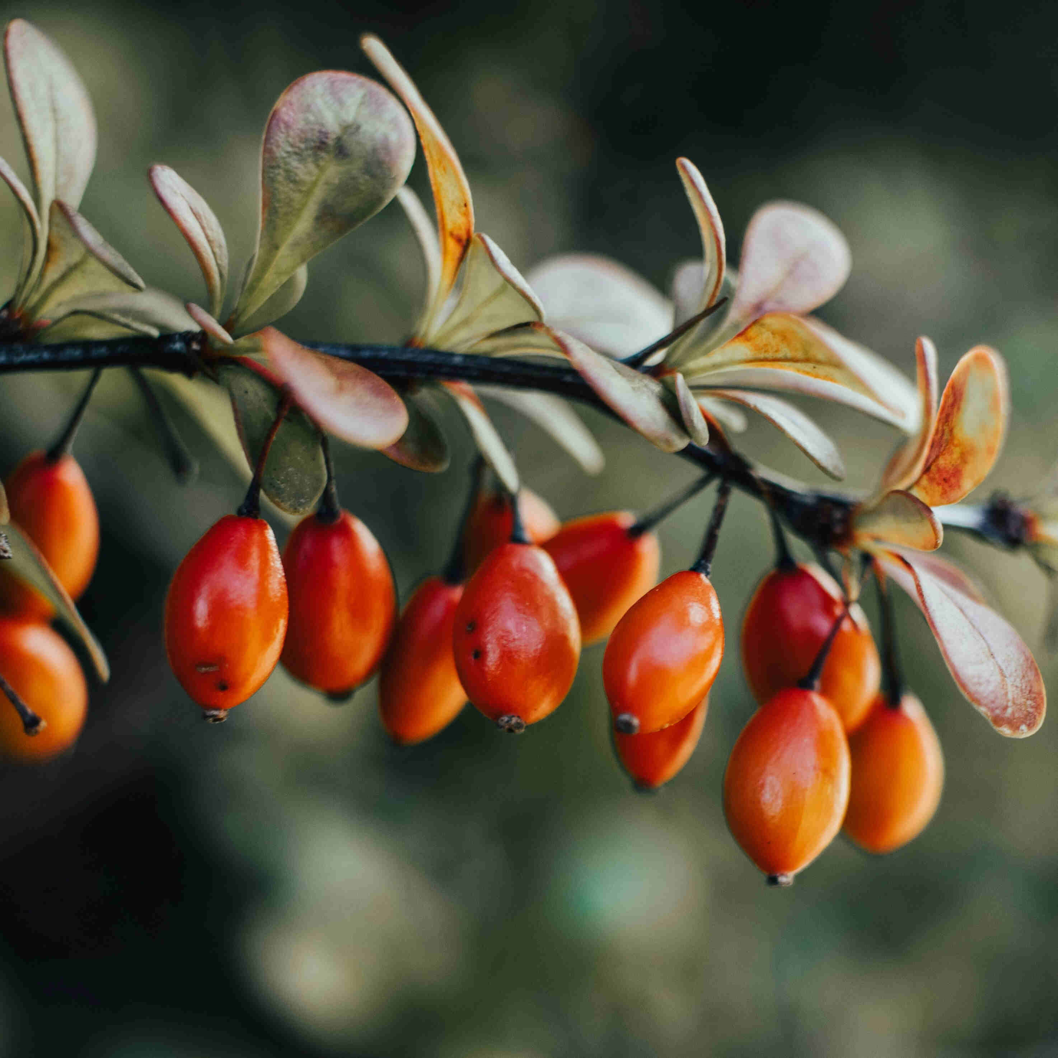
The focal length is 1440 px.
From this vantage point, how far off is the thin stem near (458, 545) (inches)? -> 3.3
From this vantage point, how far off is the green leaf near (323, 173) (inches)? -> 2.6
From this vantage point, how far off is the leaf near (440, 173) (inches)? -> 2.7
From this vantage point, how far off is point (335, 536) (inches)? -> 2.9
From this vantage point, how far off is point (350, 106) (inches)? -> 2.6
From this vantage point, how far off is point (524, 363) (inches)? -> 2.8
